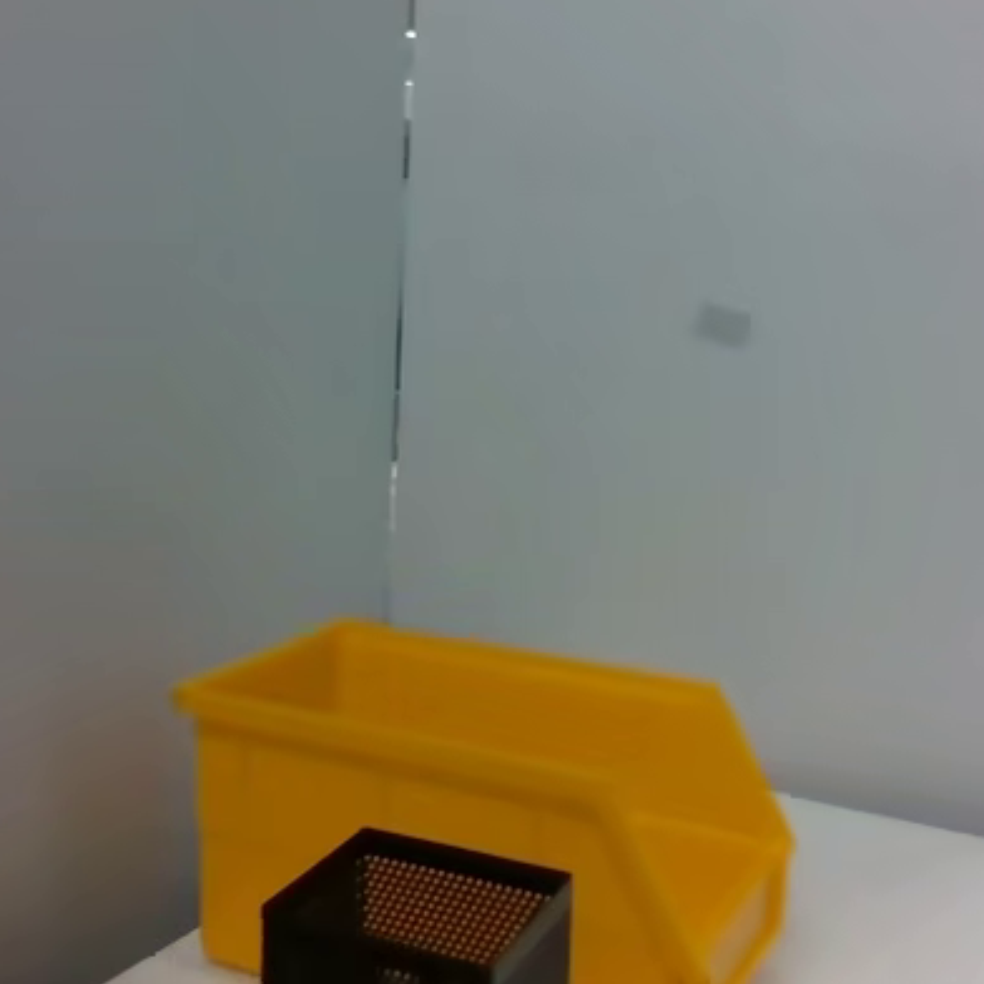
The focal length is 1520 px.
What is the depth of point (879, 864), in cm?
75.6
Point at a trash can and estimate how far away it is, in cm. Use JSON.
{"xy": [513, 799], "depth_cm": 53.7}
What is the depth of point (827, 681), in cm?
85.7
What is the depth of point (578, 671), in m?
0.652
